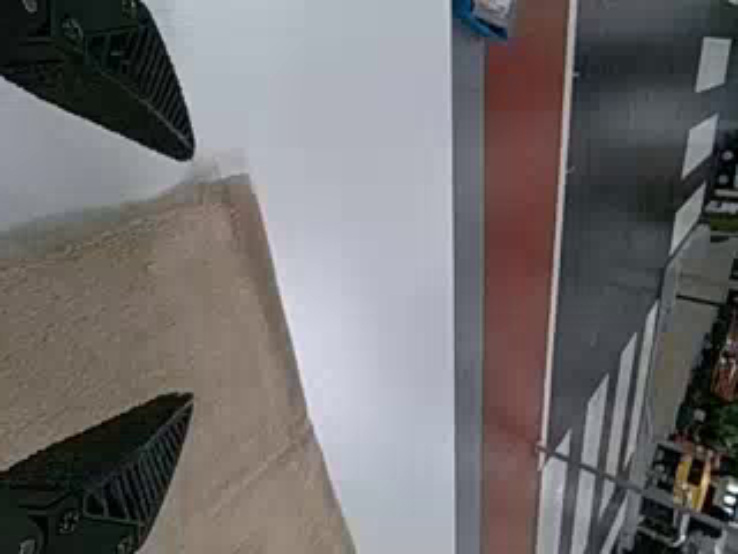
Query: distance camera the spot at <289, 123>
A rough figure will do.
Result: Its depth is about 28cm.
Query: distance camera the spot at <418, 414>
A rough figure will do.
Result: Its depth is about 45cm.
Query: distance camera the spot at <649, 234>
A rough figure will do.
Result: Its depth is about 475cm.
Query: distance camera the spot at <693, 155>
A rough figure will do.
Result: Its depth is about 575cm.
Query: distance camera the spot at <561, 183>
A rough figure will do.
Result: Its depth is about 285cm.
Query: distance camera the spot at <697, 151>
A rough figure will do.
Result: Its depth is about 586cm.
